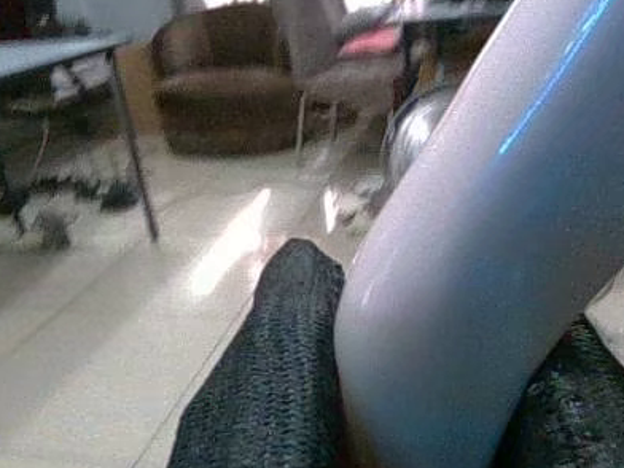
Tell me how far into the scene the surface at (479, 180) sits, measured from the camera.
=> 0.063 meters.
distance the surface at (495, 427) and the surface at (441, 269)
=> 0.018 meters.
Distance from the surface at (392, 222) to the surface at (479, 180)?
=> 0.012 meters.
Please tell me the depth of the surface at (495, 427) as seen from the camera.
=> 0.066 meters.
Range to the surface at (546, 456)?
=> 0.059 meters.
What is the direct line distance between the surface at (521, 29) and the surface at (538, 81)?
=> 0.007 meters.
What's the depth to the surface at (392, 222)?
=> 0.071 meters.
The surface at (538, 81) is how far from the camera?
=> 0.061 meters.
